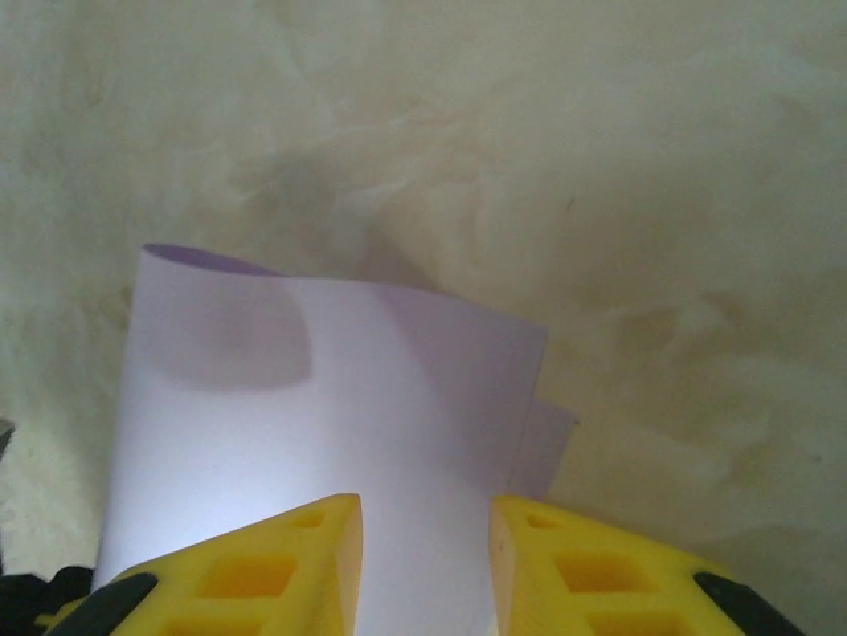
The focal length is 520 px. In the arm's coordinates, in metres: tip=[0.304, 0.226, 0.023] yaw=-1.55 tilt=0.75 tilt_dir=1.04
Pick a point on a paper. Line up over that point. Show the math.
Paper: pixel (278, 391)
Spot straight below the gripper: (468, 495)
Gap right in the image ≈ -0.049 m
Gap up in the image ≈ 0.016 m
Image right, in the arm's axes = (cos(yaw), sin(yaw)) = (cos(-1.55), sin(-1.55)) = (0.021, -1.000)
Image up, in the arm's axes = (-sin(yaw), cos(yaw)) = (1.000, 0.021)
Move = gap right · image right + gap up · image up = -0.049 · (0.021, -1.000) + 0.016 · (1.000, 0.021) = (0.015, 0.049) m
Goal = tip + move = (0.304, 0.226) + (0.015, 0.049) = (0.319, 0.275) m
Distance to move = √(0.015² + 0.049²) = 0.051 m
Lined up before the move (within 0.02 m)? 0.051 ≥ 0.02, so no
